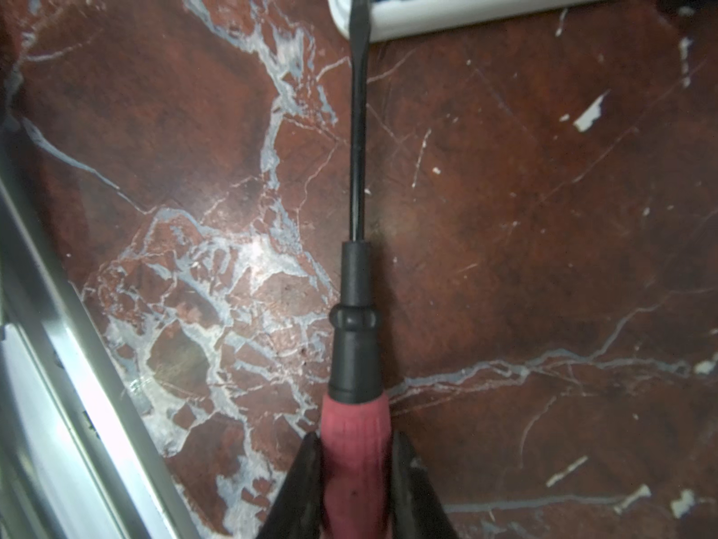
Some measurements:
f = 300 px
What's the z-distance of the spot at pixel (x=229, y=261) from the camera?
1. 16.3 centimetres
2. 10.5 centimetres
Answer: 2
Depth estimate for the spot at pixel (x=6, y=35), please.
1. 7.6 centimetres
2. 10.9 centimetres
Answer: 2
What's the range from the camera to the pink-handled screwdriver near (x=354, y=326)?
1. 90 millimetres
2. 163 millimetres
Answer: 1
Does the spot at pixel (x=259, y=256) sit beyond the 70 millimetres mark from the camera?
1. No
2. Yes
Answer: 2
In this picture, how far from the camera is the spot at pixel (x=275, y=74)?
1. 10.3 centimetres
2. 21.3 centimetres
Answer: 1
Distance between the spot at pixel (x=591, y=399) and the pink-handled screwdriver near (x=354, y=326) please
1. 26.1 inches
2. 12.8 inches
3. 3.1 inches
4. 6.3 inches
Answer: 3
